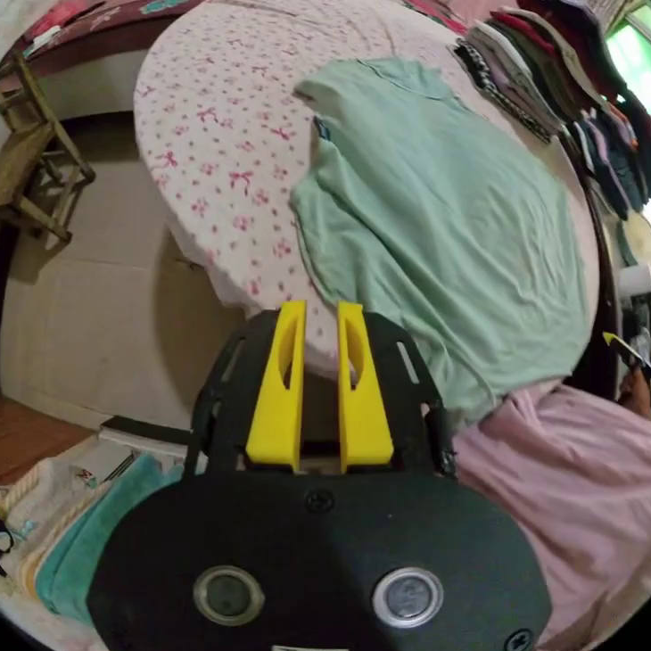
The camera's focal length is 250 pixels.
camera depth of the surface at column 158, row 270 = 74.6 centimetres
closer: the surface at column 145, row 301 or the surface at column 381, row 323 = The surface at column 381, row 323
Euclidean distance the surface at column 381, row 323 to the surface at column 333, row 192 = 16.2 centimetres
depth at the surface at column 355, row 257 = 21.1 centimetres
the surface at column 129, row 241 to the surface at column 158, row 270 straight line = 17.5 centimetres
